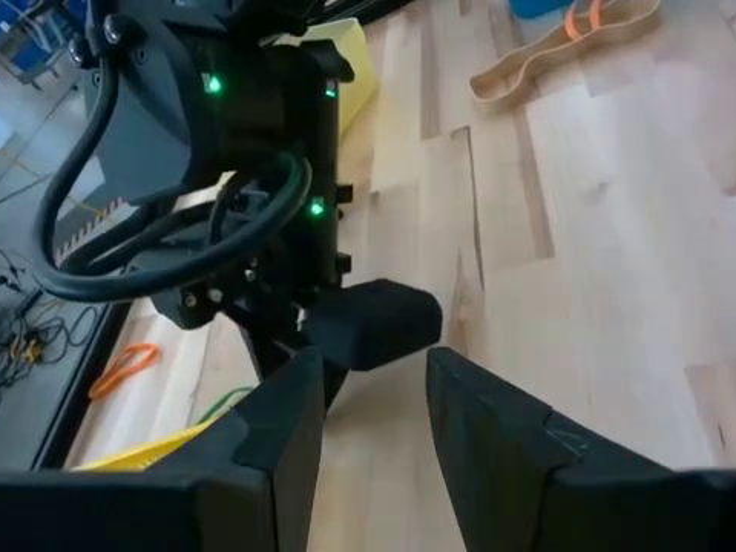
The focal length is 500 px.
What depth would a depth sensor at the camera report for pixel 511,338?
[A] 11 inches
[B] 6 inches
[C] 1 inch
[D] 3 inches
A
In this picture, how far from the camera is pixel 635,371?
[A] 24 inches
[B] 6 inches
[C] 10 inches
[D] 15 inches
C
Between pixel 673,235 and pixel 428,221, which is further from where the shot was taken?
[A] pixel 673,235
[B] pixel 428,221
B
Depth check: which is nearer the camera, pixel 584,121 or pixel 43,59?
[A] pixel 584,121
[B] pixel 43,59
A
